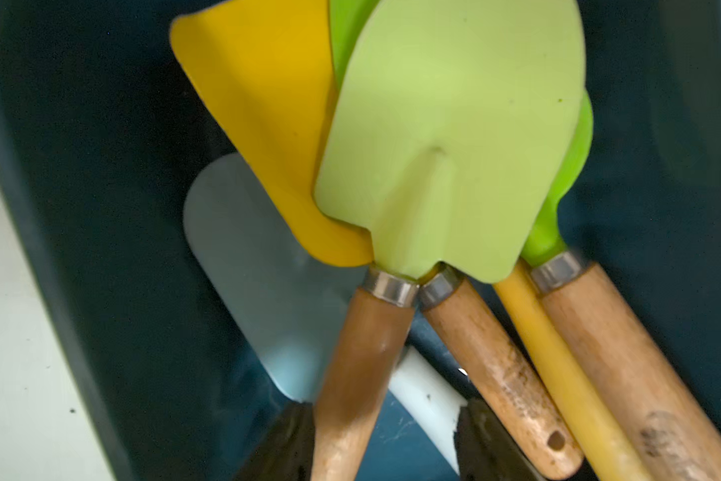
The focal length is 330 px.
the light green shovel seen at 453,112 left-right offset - 21 mm right.
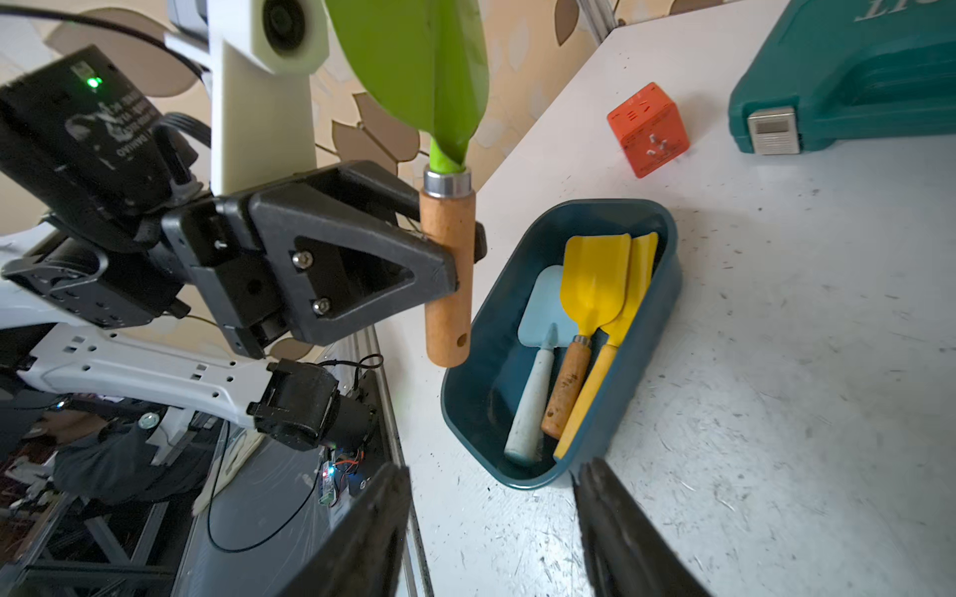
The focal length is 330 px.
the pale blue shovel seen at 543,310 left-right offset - 59 mm right.
